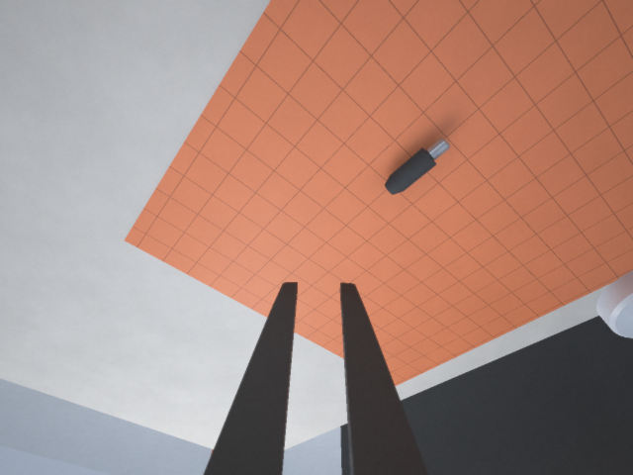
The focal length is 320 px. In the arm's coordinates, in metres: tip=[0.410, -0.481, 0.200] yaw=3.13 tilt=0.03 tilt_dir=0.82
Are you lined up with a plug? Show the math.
Plug: at (415, 166)
Where the gripper would land: (322, 187)
Gap right in the image ≈ 0.063 m
Gap up in the image ≈ 0.025 m
Image right, in the arm's axes = (cos(yaw), sin(yaw)) = (cos(3.13), sin(3.13)) = (-1.000, 0.012)
Image up, in the arm's axes = (-sin(yaw), cos(yaw)) = (-0.012, -1.000)
Move = gap right × image right + gap up × image up = 0.063 × (-1.000, 0.012) + 0.025 × (-0.012, -1.000) = (-0.063, -0.024) m
Goal = tip + move = (0.410, -0.481) + (-0.063, -0.024) = (0.347, -0.505) m
Length of the move = √((-0.063)² + (-0.024)²) = 0.067 m
Lined up (within 0.02 m)? 0.067 ≥ 0.02, so no
